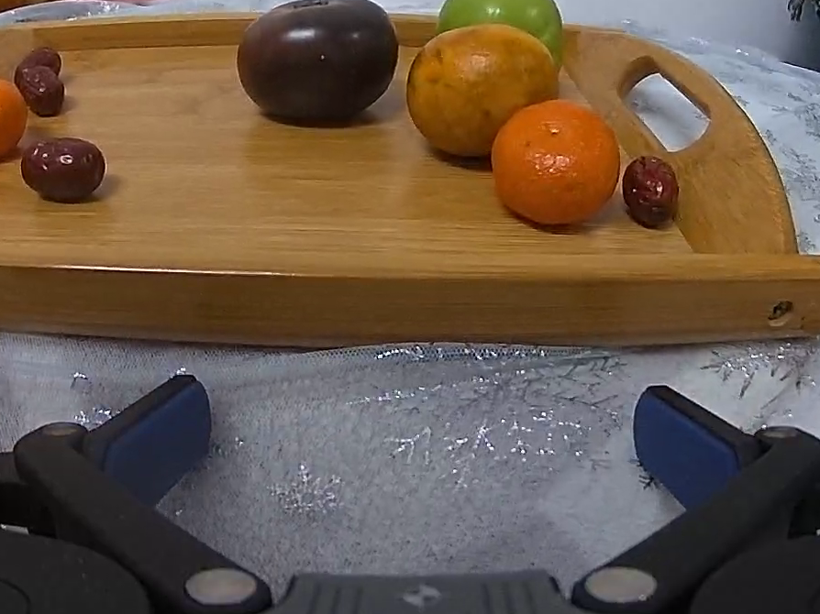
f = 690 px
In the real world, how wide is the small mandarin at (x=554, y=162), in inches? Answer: That'd be about 1.5 inches.
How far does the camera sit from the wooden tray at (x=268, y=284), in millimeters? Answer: 153 millimeters, roughly.
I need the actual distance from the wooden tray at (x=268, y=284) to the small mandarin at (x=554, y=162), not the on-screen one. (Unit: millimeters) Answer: ~91 millimeters
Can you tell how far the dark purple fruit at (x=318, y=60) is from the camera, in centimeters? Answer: Looks like 25.1 centimeters.
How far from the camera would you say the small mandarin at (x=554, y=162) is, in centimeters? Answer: Around 19.6 centimeters.
